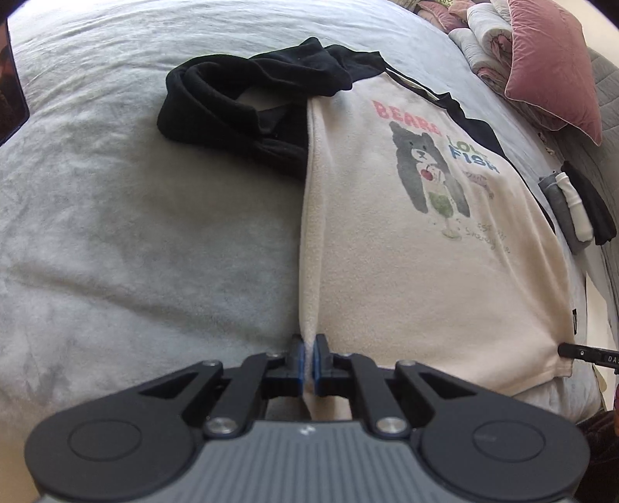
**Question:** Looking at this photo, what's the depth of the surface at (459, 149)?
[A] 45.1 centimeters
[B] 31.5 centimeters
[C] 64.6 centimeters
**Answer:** [B]

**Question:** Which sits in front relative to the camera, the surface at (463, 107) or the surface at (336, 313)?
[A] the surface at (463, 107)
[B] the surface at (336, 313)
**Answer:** [B]

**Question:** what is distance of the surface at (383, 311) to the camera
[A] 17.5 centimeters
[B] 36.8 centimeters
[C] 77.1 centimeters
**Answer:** [A]

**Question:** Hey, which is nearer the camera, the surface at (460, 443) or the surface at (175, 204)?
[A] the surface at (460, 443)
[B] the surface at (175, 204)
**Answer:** [A]

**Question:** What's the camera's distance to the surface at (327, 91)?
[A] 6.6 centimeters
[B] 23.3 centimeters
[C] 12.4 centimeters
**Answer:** [B]

